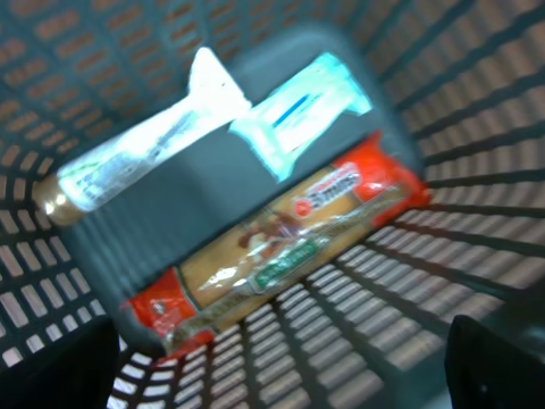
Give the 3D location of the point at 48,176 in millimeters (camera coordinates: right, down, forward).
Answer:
(-201, -25, 331)

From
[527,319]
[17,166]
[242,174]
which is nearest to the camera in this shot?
[527,319]

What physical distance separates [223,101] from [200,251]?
146mm

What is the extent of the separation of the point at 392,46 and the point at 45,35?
270 mm

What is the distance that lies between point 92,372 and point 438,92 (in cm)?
32.8

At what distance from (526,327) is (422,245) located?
0.414ft

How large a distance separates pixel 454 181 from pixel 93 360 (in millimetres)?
338

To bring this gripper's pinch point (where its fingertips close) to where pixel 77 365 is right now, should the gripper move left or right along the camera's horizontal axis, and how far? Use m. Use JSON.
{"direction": "left", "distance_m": 0.040}

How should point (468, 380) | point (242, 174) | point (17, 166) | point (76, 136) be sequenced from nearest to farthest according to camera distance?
point (468, 380) < point (17, 166) < point (76, 136) < point (242, 174)

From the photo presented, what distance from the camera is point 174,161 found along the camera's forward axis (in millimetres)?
380

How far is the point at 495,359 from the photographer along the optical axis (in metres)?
0.07

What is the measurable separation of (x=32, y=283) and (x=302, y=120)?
0.27m

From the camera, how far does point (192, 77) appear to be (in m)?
0.33

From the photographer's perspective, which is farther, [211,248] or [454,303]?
[211,248]

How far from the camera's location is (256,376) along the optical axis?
25.3cm

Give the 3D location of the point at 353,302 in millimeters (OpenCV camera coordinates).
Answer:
(60, 72, 270)

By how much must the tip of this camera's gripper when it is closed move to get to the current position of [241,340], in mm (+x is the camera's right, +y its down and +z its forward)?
(-27, 84, 224)

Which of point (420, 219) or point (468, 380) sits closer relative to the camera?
point (468, 380)

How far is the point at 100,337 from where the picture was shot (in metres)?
0.09

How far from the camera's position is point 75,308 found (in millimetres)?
315

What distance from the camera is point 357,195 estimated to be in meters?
0.36

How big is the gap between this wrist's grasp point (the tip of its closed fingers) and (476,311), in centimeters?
14.8

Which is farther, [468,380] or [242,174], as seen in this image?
[242,174]

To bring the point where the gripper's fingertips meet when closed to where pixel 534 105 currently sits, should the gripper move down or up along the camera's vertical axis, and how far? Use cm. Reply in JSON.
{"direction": "up", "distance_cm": 10.2}

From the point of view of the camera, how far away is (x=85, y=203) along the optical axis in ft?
1.10

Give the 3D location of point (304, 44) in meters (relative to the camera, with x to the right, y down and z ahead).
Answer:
(0.034, -0.169, 0.390)

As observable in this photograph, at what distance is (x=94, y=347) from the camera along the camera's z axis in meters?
0.08
